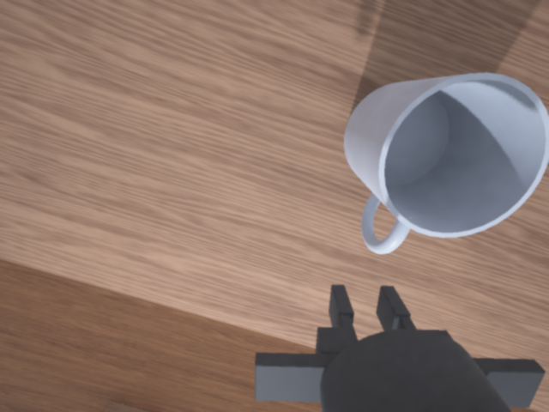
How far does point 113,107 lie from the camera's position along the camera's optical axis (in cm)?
25.2

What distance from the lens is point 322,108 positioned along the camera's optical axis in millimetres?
248

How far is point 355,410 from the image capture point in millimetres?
81

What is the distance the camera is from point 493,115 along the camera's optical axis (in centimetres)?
18.6

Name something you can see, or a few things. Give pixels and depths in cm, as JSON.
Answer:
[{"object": "mug", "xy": [447, 154], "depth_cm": 24.7}]

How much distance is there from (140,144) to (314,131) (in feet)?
0.51

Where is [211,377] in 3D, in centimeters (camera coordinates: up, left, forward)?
(-79.6, 29.3, 135.5)

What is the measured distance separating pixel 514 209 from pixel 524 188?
0.01m

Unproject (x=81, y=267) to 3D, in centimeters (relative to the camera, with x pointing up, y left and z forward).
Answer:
(-6.5, 20.7, 31.1)

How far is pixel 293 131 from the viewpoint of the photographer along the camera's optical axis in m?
0.26

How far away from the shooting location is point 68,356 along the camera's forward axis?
133.6 cm

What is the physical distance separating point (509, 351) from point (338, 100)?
34.5 centimetres

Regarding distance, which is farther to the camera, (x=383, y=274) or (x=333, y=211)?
(x=383, y=274)

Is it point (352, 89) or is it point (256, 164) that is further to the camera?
point (256, 164)

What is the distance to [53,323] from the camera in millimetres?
1269

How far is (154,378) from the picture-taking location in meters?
1.37

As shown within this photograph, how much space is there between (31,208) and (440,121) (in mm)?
389

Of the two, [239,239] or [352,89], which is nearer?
[352,89]
